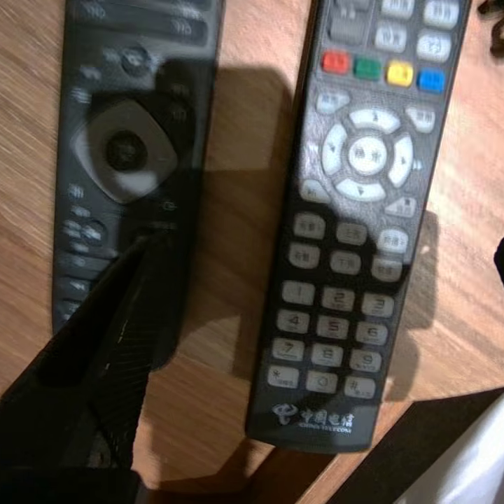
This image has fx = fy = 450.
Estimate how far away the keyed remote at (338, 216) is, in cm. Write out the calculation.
Physical size ~ 4.6 cm
Edges: (284, 206), (418, 231)
Apparent size = sqrt((418 - 284)**2 + (231 - 206)**2) = 136 px
Distance = focal length * physical size / apparent size = 450 * 4.6 / 136 = 15.2 cm
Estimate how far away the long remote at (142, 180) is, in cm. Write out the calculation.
Physical size ~ 4.5 cm
Edges: (57, 175), (200, 184)
Apparent size = sqrt((200 - 57)**2 + (184 - 175)**2) = 143 px
Distance = focal length * physical size / apparent size = 450 * 4.5 / 143 = 14.2 cm
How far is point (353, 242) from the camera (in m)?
0.153
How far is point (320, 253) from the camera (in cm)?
15.3
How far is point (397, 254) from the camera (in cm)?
15.5
